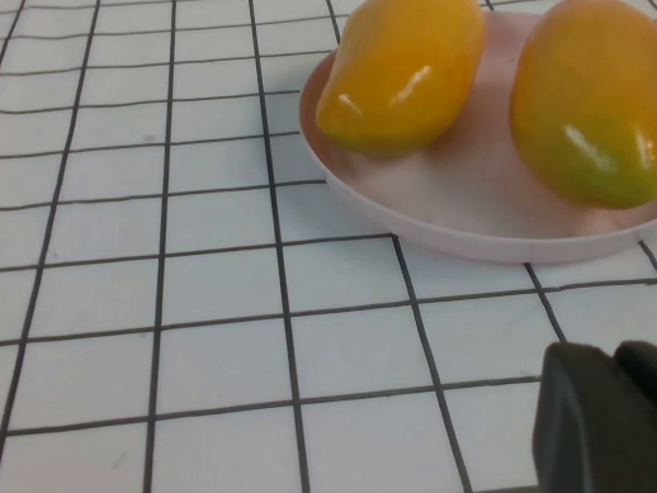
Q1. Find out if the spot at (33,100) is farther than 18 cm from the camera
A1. yes

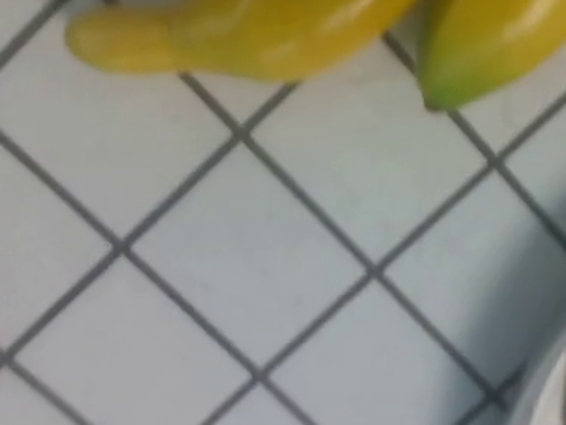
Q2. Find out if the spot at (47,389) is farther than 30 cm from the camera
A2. no

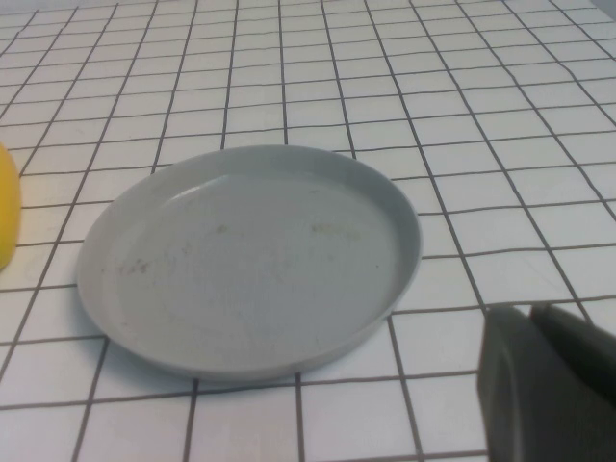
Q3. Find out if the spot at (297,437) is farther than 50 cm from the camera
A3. no

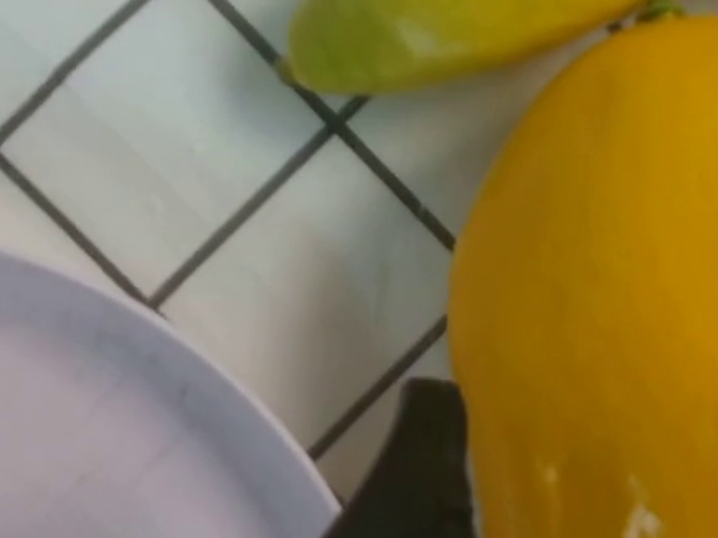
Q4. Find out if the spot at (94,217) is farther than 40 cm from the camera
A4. no

